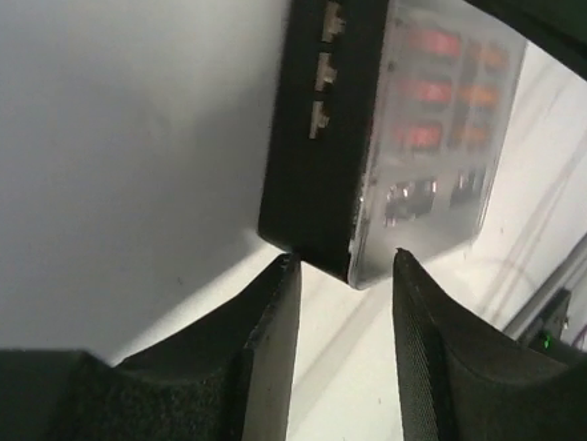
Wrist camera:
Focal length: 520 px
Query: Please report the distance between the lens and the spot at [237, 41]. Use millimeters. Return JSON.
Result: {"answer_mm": 129}
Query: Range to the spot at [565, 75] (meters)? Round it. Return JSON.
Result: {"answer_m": 0.32}
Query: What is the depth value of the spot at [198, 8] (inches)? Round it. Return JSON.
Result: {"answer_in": 5}
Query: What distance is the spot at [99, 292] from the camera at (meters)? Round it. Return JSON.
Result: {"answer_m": 0.13}
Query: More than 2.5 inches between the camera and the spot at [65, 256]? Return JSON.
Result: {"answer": true}
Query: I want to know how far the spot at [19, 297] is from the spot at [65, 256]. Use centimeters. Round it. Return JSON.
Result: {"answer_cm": 1}
